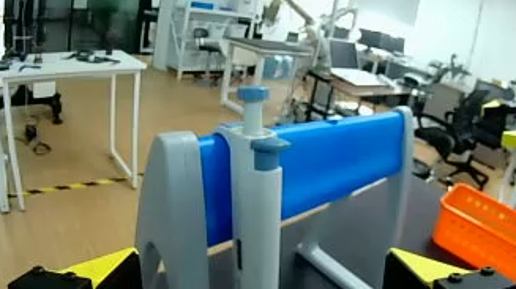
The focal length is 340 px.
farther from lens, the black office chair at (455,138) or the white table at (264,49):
The white table.
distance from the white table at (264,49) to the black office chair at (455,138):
184.2 centimeters.
